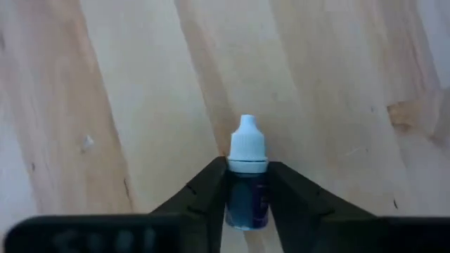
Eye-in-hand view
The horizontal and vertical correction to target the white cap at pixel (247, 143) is 1 mm left and 17 mm up.
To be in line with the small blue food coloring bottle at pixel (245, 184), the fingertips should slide 2 mm left.
